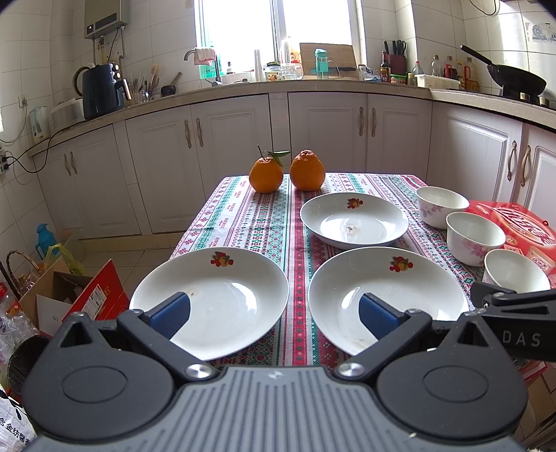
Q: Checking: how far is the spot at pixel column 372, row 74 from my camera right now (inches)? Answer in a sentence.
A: From where the picture was taken, the spot at pixel column 372, row 74 is about 53.0 in away.
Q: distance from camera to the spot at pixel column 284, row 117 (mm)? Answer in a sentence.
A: From where the picture was taken, the spot at pixel column 284, row 117 is about 1121 mm away.
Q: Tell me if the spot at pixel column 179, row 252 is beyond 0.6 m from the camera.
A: no
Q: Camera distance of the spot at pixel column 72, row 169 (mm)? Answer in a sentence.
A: From the lens, the spot at pixel column 72, row 169 is about 1186 mm away.
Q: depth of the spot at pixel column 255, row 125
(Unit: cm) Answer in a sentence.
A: In camera coordinates, the spot at pixel column 255, row 125 has a depth of 114.0 cm.
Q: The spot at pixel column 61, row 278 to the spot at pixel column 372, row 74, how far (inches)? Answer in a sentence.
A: From the spot at pixel column 61, row 278 to the spot at pixel column 372, row 74 it is 78.5 in.
